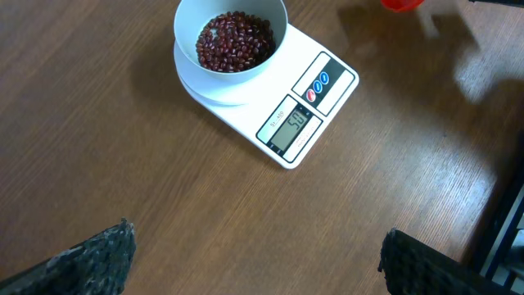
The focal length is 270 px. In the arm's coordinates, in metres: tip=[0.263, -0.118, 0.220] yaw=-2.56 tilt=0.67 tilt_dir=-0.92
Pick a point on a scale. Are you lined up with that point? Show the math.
Scale: pixel (279, 107)
Where the gripper would land if lowered straight down: (271, 217)
Gap right in the image ≈ 0.011 m
Gap up in the image ≈ 0.131 m
Image right, in the arm's axes = (cos(yaw), sin(yaw)) = (cos(-2.56), sin(-2.56)) = (-0.836, -0.549)
Image up, in the arm's axes = (-sin(yaw), cos(yaw)) = (0.549, -0.836)
Move = gap right · image right + gap up · image up = 0.011 · (-0.836, -0.549) + 0.131 · (0.549, -0.836) = (0.063, -0.116) m
New position = tip + move = (0.263, -0.118) + (0.063, -0.116) = (0.326, -0.234) m
Length of the move = √(0.063² + (-0.116)²) = 0.132 m
Lined up (within 0.02 m)? 0.132 ≥ 0.02, so no
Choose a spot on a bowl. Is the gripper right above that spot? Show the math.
Bowl: pixel (197, 11)
Where the gripper would land if lowered straight down: (271, 217)
Gap right in the image ≈ -0.083 m
Gap up in the image ≈ 0.232 m
Image right, in the arm's axes = (cos(yaw), sin(yaw)) = (cos(-2.56), sin(-2.56)) = (-0.836, -0.549)
Image up, in the arm's axes = (-sin(yaw), cos(yaw)) = (0.549, -0.836)
Move = gap right · image right + gap up · image up = -0.083 · (-0.836, -0.549) + 0.232 · (0.549, -0.836) = (0.197, -0.148) m
New position = tip + move = (0.263, -0.118) + (0.197, -0.148) = (0.460, -0.266) m
Length of the move = √(0.197² + (-0.148)²) = 0.246 m
Lined up (within 0.02 m)? 0.246 ≥ 0.02, so no
